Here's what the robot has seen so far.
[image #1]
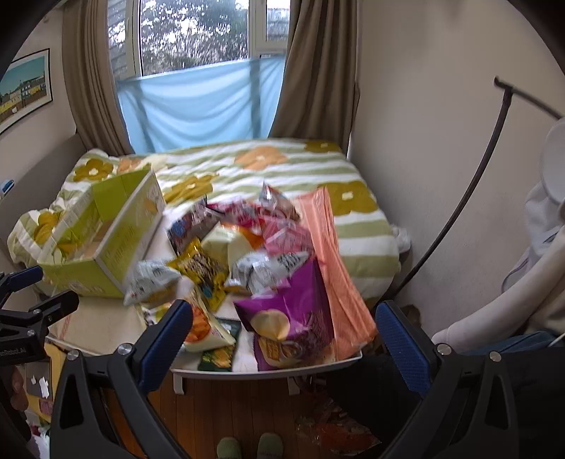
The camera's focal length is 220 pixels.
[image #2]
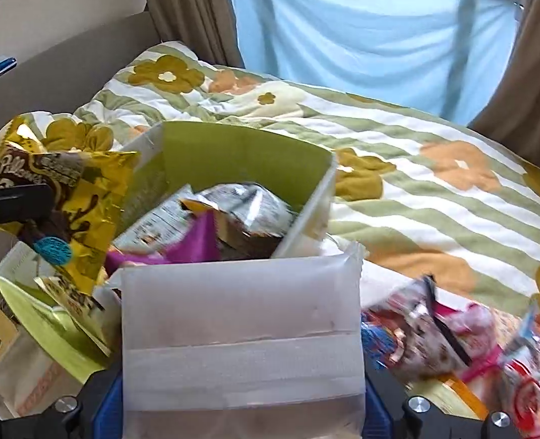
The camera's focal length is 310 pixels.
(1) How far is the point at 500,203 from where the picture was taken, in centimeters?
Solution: 68.3 centimeters
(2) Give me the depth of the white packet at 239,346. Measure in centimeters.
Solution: 9.0 centimeters
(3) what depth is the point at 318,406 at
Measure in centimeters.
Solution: 8.5 centimeters
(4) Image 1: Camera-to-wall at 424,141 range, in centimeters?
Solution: 64.7 centimeters
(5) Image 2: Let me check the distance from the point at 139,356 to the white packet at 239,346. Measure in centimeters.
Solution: 3.3 centimeters
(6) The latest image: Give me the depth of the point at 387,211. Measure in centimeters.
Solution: 66.1 centimeters
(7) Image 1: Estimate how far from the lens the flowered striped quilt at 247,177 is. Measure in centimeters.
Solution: 95.8 centimeters
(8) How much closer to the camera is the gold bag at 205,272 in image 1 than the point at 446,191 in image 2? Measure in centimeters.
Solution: 38.1 centimeters
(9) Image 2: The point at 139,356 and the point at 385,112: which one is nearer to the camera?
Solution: the point at 139,356
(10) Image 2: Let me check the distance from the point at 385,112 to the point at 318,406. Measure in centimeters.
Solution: 108.3 centimeters
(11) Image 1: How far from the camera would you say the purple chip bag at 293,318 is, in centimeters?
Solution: 23.7 centimeters
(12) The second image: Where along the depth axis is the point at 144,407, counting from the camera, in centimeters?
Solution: 7.8 centimeters
